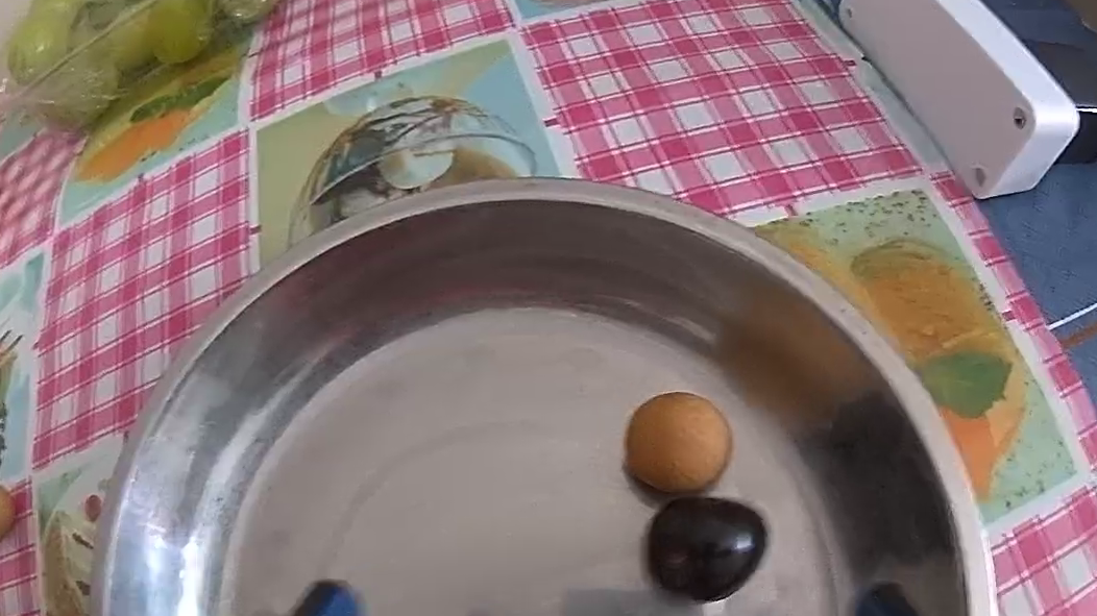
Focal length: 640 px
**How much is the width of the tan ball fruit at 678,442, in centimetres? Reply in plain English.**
The width of the tan ball fruit at 678,442 is 2.7 centimetres.

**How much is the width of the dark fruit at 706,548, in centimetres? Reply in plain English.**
The width of the dark fruit at 706,548 is 3.0 centimetres.

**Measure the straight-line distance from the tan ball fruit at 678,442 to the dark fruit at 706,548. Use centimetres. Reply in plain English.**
The actual distance between the tan ball fruit at 678,442 and the dark fruit at 706,548 is close to 2.7 centimetres.

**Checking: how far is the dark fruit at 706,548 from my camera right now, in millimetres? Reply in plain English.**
From the viewpoint of this photo, the dark fruit at 706,548 is 149 millimetres away.

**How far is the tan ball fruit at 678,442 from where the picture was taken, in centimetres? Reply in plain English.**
The tan ball fruit at 678,442 is at a depth of 15.6 centimetres.

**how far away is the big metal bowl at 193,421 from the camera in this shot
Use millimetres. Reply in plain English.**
The z-distance from the camera to the big metal bowl at 193,421 is 161 millimetres.

